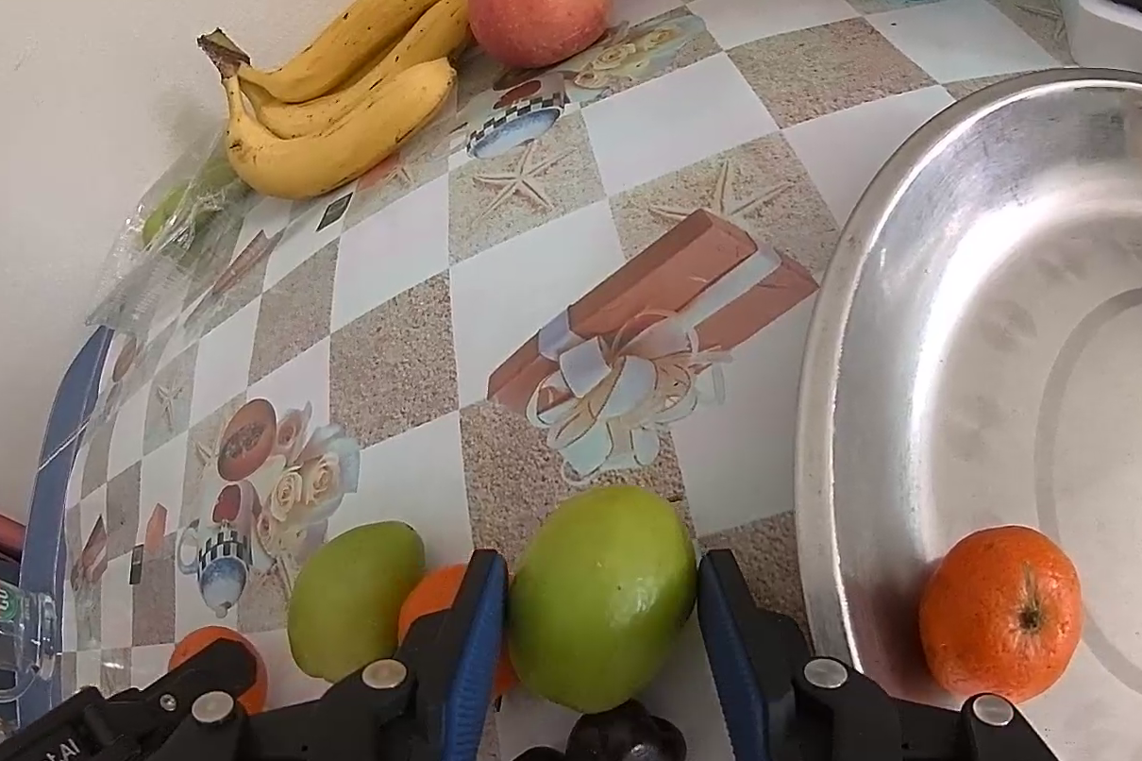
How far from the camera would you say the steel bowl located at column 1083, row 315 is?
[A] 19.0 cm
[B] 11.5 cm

B

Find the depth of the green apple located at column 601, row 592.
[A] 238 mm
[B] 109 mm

B

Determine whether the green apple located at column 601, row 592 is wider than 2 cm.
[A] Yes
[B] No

A

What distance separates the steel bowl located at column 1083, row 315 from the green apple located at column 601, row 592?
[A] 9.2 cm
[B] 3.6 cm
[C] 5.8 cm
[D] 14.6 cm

D

